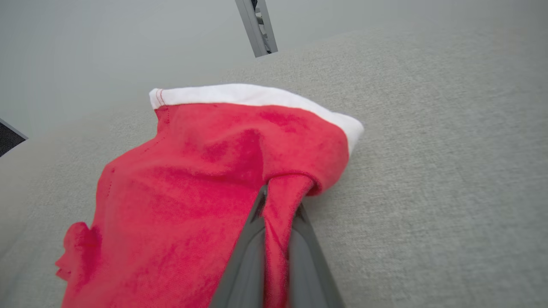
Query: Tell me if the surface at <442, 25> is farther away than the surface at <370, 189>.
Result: Yes
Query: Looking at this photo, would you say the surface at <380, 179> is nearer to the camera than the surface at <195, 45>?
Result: Yes
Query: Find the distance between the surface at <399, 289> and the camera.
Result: About 96 mm
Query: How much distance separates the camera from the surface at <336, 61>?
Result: About 237 mm
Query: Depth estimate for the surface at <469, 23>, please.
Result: About 224 mm
